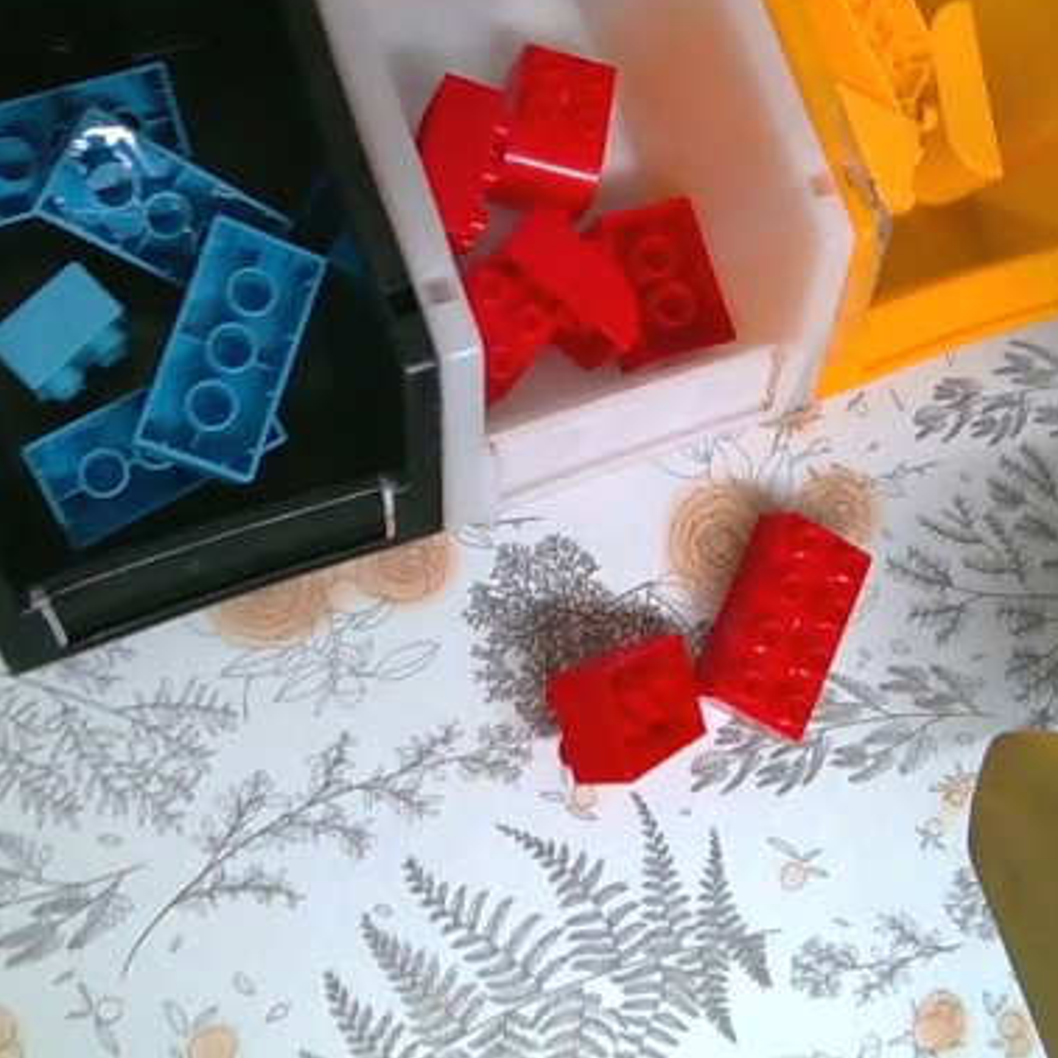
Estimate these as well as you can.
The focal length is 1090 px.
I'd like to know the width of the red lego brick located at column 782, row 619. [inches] It's about 1.4 inches across.
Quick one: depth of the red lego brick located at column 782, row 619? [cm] I'd say 33.2 centimetres.
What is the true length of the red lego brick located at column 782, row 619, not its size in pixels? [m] Roughly 0.061 metres at its longest.
